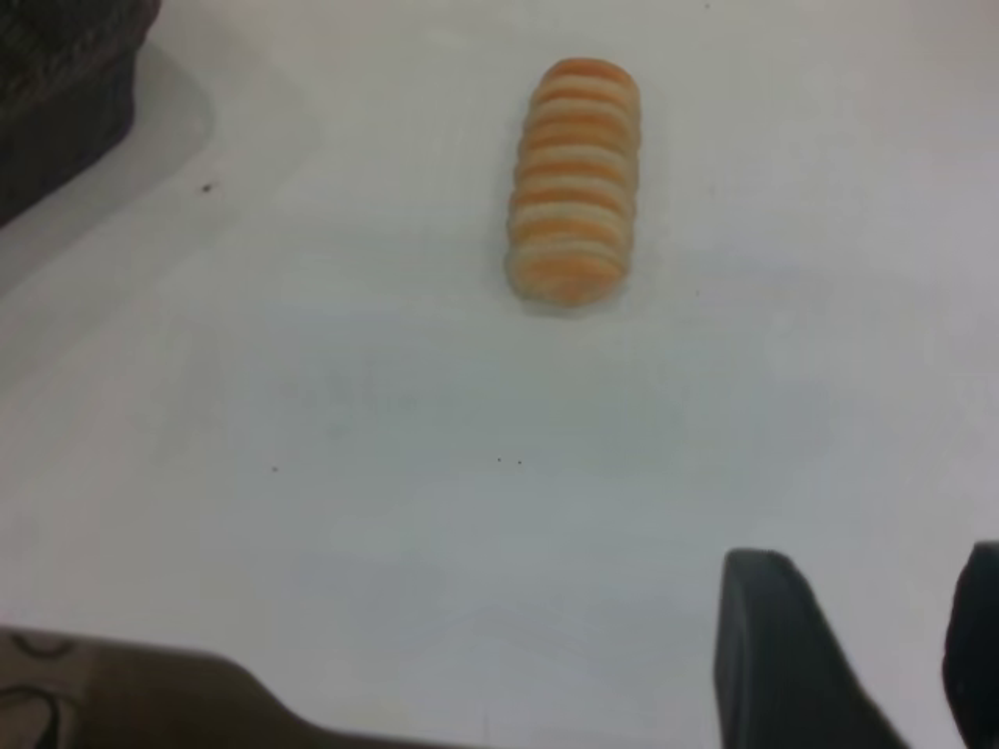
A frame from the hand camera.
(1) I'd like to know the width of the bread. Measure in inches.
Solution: Around 2.4 in
